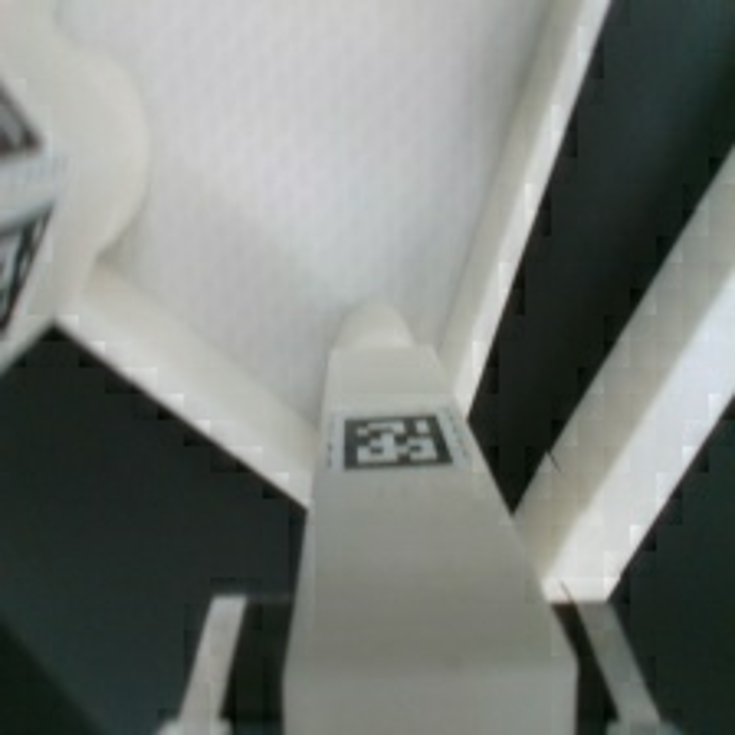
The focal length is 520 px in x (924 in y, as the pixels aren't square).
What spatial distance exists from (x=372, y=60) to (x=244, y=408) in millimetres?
79

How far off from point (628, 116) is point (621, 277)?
3.3 centimetres

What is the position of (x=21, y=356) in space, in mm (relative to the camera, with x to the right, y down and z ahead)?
(-124, -1, 184)

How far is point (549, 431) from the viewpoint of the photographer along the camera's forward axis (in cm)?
20.5

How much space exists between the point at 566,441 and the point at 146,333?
154 millimetres

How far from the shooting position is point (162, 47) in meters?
0.169

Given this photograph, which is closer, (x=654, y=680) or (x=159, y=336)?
(x=159, y=336)

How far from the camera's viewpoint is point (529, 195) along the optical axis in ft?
0.558

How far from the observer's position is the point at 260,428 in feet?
0.561

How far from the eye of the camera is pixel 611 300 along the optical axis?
199 mm

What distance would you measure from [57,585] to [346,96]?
0.151m

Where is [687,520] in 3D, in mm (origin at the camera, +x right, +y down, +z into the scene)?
(132, 37, 217)

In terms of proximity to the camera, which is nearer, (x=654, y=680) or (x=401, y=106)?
(x=401, y=106)

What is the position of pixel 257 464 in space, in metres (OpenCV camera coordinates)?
(-0.037, 0.018, 0.165)

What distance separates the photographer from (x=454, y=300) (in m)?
0.189

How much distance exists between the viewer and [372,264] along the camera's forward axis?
186 millimetres

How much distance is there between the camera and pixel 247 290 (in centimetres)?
18.4

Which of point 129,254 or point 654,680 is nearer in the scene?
point 129,254

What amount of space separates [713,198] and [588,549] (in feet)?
0.282

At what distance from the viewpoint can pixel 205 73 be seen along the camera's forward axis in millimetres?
171
